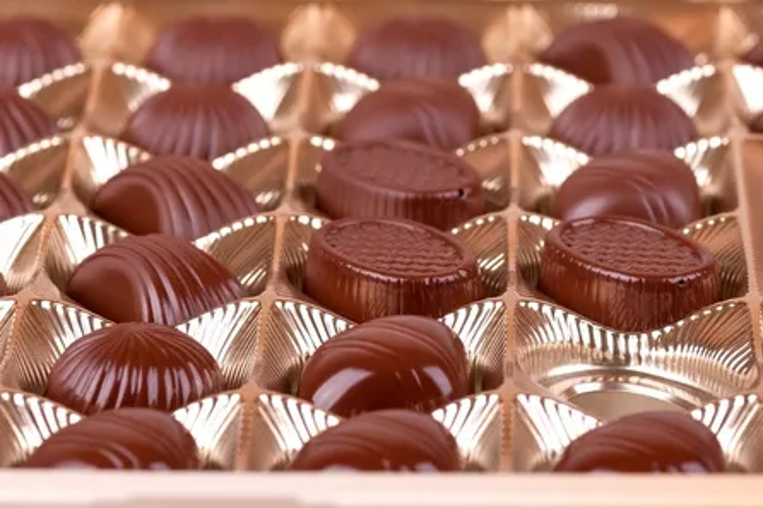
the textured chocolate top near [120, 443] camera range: 0.43 metres.
